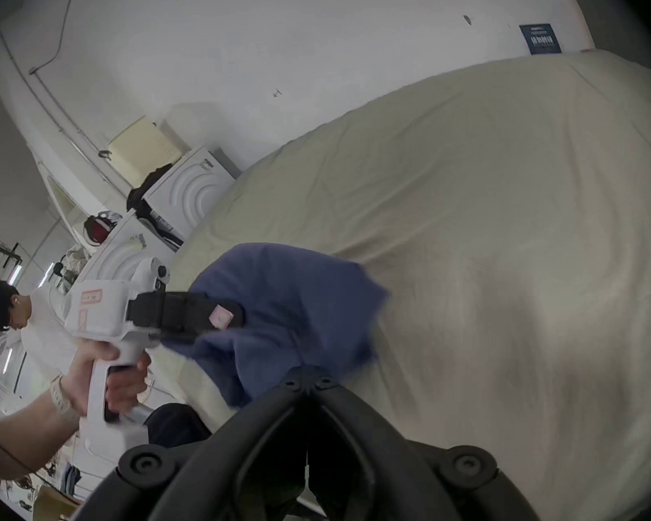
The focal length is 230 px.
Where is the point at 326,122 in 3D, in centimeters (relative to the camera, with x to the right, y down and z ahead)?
(1.5, -71.0, 107.6)

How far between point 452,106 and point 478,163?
0.837 feet

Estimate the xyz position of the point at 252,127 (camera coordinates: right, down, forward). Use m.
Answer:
(-0.427, -0.810, 1.223)

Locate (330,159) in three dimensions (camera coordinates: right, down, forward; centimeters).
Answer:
(1.5, -23.6, 51.8)

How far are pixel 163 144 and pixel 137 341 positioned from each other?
169.7cm

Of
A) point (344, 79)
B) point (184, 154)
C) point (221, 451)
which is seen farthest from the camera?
point (184, 154)

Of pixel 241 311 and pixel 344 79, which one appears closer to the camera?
pixel 241 311

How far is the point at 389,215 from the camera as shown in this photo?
26.8 centimetres

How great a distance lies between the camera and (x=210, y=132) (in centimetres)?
132.1

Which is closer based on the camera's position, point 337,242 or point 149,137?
point 337,242

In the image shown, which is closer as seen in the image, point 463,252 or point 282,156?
point 463,252

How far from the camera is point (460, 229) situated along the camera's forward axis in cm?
19.8

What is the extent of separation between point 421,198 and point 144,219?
132.5cm

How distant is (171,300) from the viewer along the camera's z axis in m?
0.168

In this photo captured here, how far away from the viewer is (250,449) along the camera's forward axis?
0.161 ft

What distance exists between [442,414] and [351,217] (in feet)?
0.825

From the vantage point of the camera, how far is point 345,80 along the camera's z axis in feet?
2.865

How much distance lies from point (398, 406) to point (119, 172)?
6.355 ft

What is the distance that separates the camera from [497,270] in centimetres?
15.3

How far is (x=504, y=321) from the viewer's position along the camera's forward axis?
12.9 cm

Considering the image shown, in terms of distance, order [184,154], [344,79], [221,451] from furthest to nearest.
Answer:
[184,154], [344,79], [221,451]

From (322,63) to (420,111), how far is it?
0.725 m

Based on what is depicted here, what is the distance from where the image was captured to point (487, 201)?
197 millimetres
